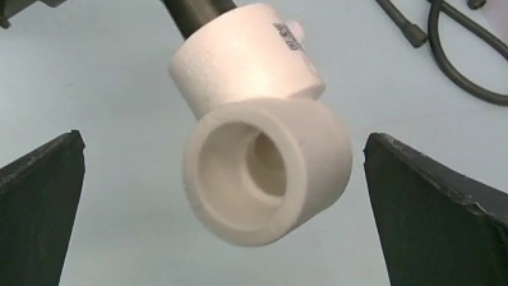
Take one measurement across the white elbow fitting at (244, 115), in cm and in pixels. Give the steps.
True span ≈ 5.6 cm
Edge pixels: (204, 27), (296, 227)
Apparent span = √((296 − 204)² + (227 − 27)²) = 220 px
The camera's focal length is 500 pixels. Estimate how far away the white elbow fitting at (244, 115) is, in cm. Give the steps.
Depth = focal length × true span ÷ apparent span = 500 × 5.6 ÷ 220 = 12.7 cm
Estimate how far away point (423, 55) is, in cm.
63.7
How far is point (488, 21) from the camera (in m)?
0.723
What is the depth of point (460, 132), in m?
0.576
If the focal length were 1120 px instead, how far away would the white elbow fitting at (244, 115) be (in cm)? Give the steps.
Depth = focal length × true span ÷ apparent span = 1120 × 5.6 ÷ 220 = 28.5 cm
